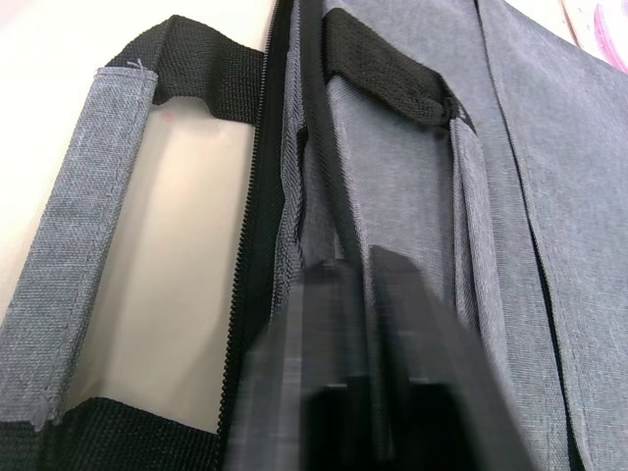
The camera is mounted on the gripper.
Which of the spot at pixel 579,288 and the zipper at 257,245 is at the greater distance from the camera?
spot at pixel 579,288
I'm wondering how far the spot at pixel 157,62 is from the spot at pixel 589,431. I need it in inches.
6.8
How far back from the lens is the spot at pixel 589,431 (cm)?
11.5
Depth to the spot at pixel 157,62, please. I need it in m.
0.118
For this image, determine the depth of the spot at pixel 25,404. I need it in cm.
7.3
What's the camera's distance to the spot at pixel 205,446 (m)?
0.084
